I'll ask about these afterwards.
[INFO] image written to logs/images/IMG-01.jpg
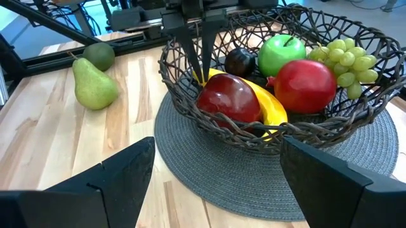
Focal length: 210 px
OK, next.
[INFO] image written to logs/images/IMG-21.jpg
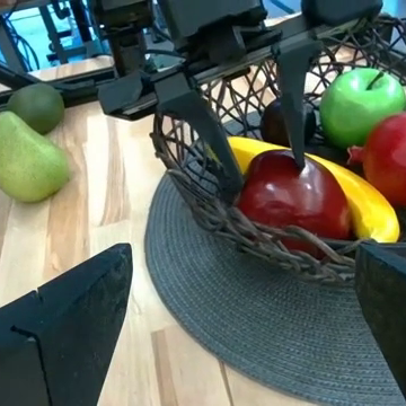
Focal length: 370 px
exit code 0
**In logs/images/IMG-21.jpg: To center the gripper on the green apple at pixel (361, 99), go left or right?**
Right.

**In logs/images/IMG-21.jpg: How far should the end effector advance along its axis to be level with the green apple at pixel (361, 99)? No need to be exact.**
25 centimeters.

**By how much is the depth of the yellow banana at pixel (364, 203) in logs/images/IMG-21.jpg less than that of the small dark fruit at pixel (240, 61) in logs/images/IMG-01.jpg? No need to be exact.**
10 centimeters.

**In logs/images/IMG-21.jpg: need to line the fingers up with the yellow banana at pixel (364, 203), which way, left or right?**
Right.

